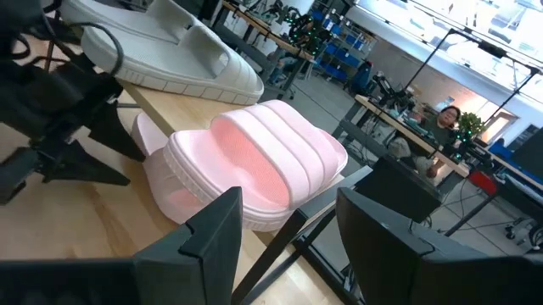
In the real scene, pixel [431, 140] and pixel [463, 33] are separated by 129.5cm, point to point.
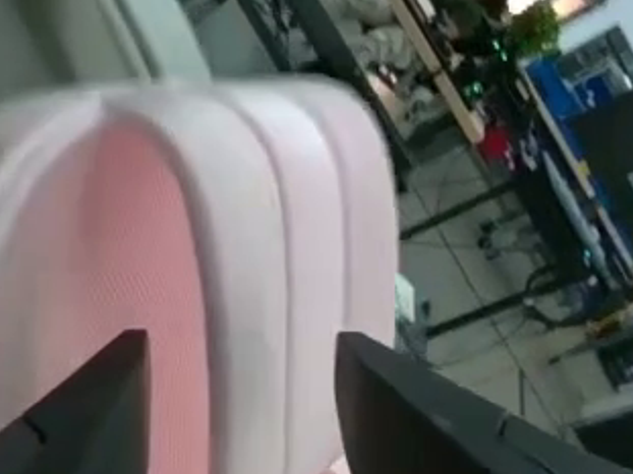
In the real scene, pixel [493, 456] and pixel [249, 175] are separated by 6.9cm, point to point.
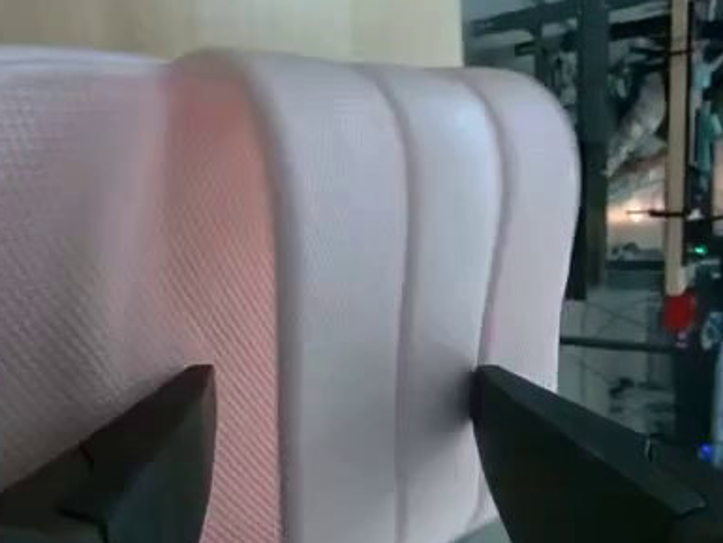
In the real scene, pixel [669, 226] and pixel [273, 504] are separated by 270.2cm, point to point.
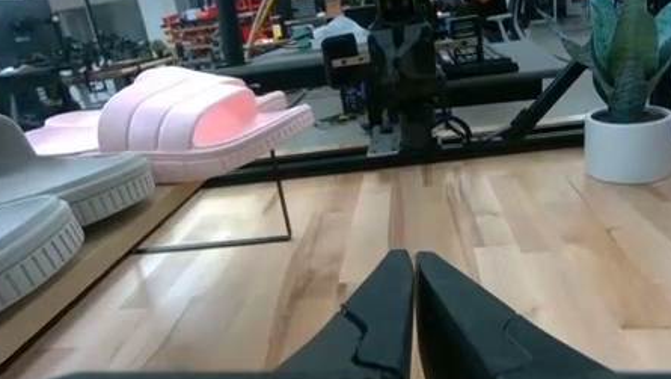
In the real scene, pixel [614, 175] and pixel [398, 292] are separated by 48.8cm, point to point.
